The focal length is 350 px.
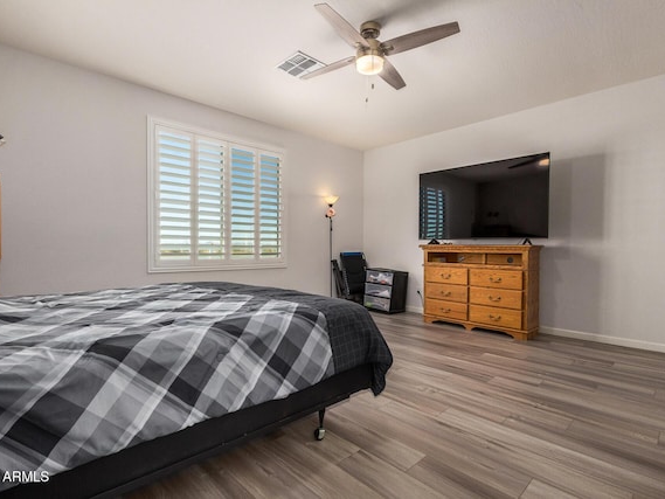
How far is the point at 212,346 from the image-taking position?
1261mm

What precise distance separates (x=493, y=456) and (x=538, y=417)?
567mm

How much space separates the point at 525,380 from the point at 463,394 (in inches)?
23.9

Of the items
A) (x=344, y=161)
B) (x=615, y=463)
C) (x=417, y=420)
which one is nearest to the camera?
(x=615, y=463)

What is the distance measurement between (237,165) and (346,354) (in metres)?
3.31

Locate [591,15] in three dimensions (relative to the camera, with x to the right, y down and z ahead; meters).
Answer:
(1.82, -1.64, 2.43)

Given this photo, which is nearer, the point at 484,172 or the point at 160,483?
the point at 160,483

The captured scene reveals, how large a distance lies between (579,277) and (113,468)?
429 cm

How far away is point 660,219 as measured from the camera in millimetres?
3289

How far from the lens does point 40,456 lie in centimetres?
90

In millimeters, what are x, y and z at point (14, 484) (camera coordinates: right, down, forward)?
(-765, 566, 863)

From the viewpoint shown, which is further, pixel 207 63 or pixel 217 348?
pixel 207 63

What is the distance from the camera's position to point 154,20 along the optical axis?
2.55 m

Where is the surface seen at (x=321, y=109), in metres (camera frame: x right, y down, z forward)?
(-0.12, -1.65, 4.13)

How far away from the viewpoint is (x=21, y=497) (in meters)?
0.90

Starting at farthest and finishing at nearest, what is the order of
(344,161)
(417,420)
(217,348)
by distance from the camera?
1. (344,161)
2. (417,420)
3. (217,348)

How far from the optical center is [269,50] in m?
2.91

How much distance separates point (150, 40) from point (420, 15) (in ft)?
6.81

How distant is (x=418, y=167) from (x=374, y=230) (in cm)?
124

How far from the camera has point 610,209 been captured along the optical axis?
356 centimetres

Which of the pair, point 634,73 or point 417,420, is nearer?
point 417,420

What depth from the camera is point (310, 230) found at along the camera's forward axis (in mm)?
5165

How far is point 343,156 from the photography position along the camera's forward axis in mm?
5662
